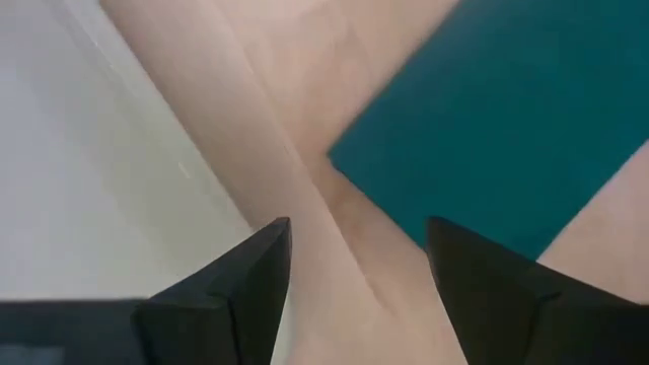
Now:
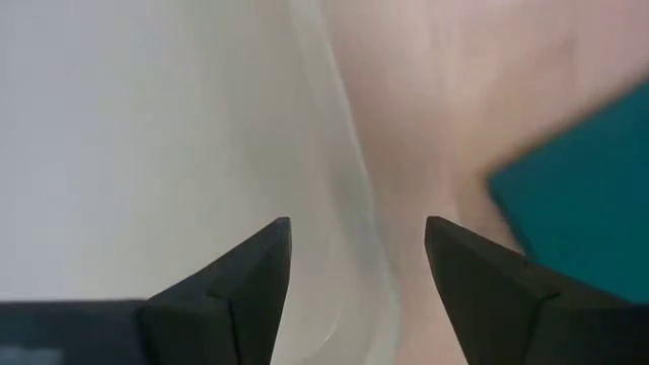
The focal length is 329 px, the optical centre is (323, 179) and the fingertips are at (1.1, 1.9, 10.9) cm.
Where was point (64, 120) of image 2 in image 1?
out of view
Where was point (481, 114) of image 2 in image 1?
[306, 102]
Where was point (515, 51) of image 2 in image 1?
[315, 47]
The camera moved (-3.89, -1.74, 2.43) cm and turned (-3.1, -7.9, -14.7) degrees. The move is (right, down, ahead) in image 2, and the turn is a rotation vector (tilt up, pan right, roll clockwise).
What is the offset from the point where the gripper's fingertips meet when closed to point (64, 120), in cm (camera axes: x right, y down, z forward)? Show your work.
In image 1: out of view, so can't triangulate
Depth ≈ 13.2 cm
Right of the camera = (x − centre x) × depth / focal length = (64 − 323) × 13.2 / 329 = -10.4 cm
Down from the camera = (y − centre y) × depth / focal length = (120 − 179) × 13.2 / 329 = -2.4 cm
Offset = (right, down, depth) − fingertips = (-10.4, -2.4, 13.2) − (1.1, 1.9, 10.9) = (-11.5, -4.3, 2.3) cm
Would the fingertips close on that exact spot? no
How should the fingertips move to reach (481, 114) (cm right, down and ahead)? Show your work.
In image 1: (306, 102)
Lens distortion: small
Corrected for the turn = (306, 102) rotated by (3.1, 7.9, 14.7) degrees = (374, 87)
Parallax in x = 374 − 481 = -107 px
Pixels from centre = 374 − 323 = 51 px
Depth = (focal length × move right − pixels from centre × move ahead) / parallax = (329 × (-3.89) − 51 × 2.43) / (-107) = (-1279.81 − 123.93) / (-107) = -1403.74 / (-107) = 13.1 cm
Right of the camera = (x − centre x) × depth / focal length = (481 − 323) × 13.1 / 329 = 6.3 cm
Down from the camera = (y − centre y) × depth / focal length = (114 − 179) × 13.1 / 329 = -2.6 cm
Offset = (right, down, depth) − fingertips = (6.3, -2.6, 13.1) − (1.1, 1.9, 10.9) = (5.2, -4.5, 2.2) cm
Would the fingertips close on that exact spot? no
